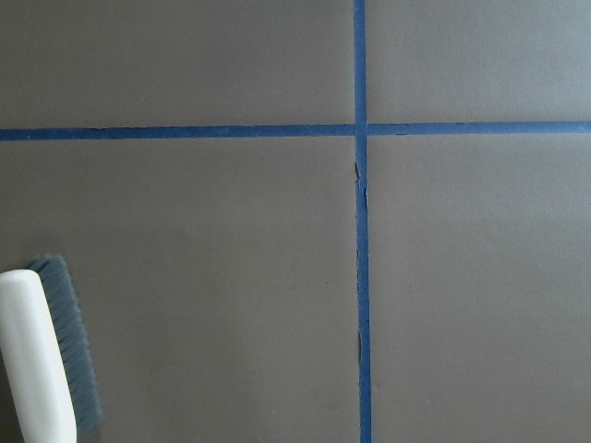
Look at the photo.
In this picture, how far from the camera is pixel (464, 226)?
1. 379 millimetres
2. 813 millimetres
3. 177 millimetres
1. 379 millimetres
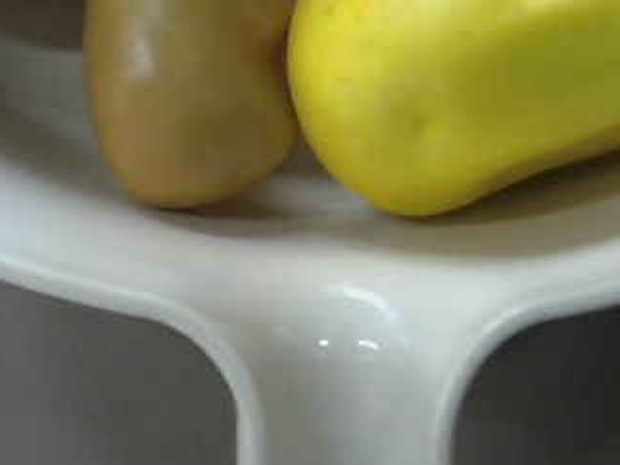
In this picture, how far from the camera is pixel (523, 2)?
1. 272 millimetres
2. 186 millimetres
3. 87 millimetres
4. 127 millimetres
4. 127 millimetres
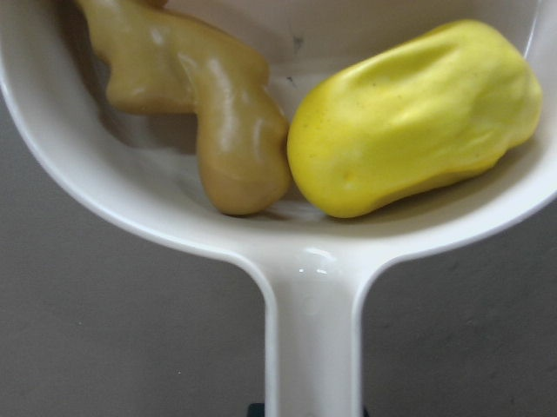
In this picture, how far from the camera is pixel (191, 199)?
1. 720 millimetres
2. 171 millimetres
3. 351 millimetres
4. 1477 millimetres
2. 171 millimetres
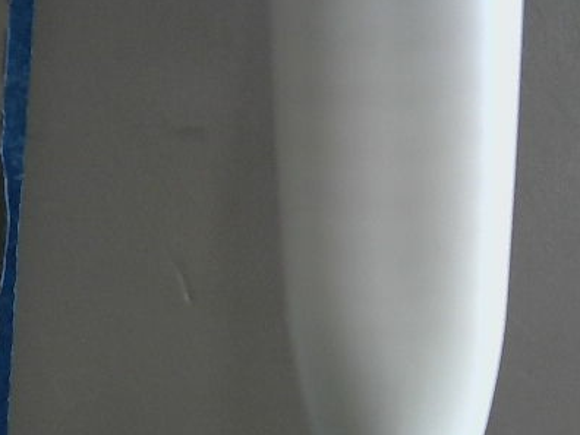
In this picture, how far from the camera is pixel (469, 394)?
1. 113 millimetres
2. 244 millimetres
1. 113 millimetres
